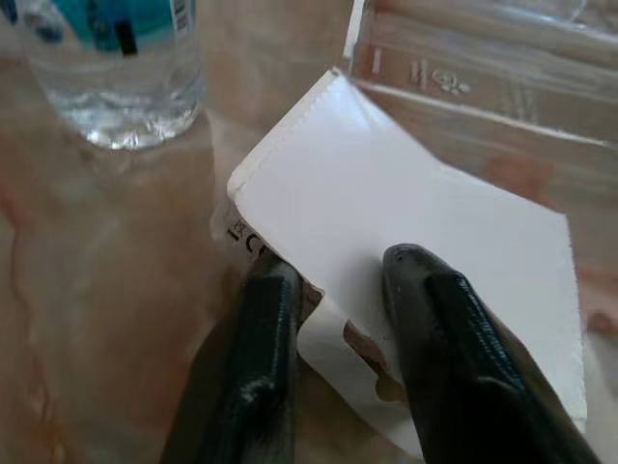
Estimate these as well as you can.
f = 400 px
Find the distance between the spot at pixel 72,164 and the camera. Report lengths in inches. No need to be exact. 6in
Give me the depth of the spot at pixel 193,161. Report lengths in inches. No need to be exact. 6in
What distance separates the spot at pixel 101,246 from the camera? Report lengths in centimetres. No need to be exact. 13cm
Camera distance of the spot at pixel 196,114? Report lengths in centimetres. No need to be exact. 15cm
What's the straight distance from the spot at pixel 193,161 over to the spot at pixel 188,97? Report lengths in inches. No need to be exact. 1in
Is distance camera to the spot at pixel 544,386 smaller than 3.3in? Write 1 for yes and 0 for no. 1
